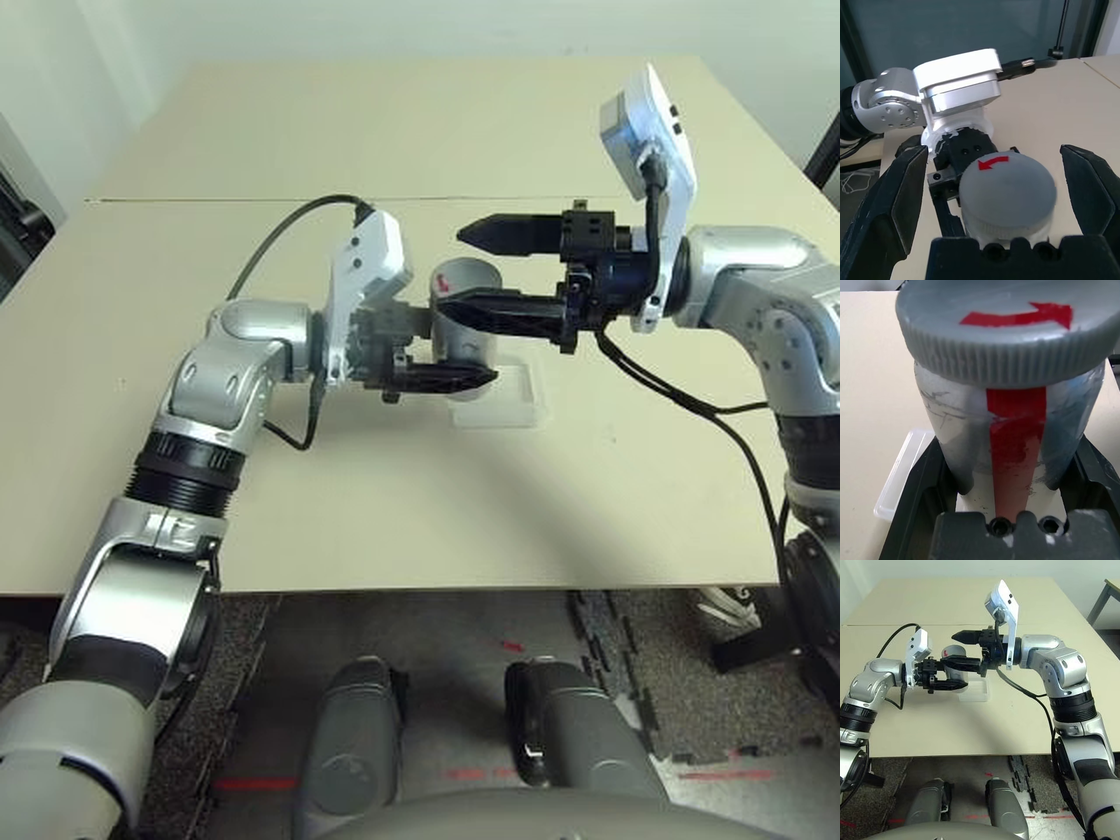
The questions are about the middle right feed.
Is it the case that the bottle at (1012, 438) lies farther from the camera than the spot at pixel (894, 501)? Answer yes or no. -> no
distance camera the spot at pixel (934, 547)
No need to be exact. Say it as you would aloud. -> six centimetres
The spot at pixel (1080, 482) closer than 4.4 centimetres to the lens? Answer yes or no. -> no
